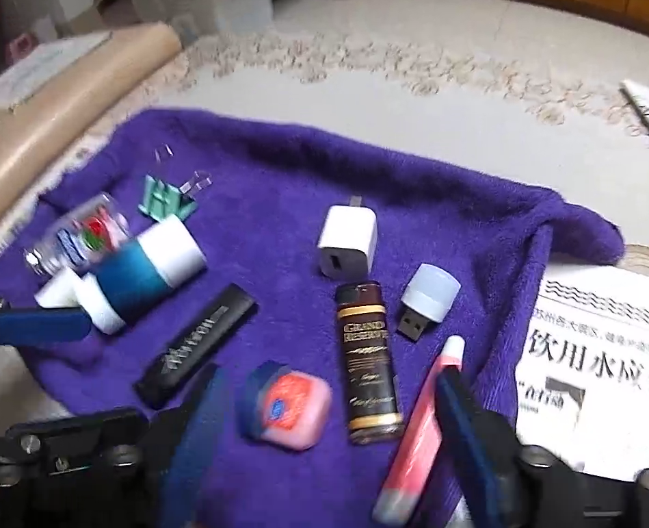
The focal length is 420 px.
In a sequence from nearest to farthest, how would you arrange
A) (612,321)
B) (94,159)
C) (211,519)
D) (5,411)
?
1. (211,519)
2. (612,321)
3. (5,411)
4. (94,159)

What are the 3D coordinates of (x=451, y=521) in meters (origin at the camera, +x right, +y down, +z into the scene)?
(0.052, 0.106, 0.145)

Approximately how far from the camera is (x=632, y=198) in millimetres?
232

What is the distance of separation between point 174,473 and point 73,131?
0.46m

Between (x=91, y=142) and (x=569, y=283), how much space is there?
0.45 metres

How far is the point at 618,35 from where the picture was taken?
1218 millimetres

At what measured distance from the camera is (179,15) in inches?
52.64

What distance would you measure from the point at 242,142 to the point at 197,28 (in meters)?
1.40

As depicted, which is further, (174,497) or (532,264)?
(532,264)

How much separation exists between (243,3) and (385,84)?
1344 mm

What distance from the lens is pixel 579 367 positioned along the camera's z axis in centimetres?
17.6

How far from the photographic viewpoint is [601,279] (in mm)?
200

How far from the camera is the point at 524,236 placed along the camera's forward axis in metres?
0.19

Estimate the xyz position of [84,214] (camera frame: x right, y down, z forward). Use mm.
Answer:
(-160, -33, 248)

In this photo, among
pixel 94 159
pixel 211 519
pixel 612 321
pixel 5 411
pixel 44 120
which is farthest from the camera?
pixel 44 120

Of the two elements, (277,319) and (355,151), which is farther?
(355,151)

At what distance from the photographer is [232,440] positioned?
7.09 inches

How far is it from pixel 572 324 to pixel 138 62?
0.53 metres

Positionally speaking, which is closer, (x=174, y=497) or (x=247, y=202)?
(x=174, y=497)

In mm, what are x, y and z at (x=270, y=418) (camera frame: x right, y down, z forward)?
(-23, 64, 167)

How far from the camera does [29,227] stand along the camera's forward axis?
26.4 centimetres

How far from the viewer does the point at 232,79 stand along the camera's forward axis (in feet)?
1.34

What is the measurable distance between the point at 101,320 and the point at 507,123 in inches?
12.29
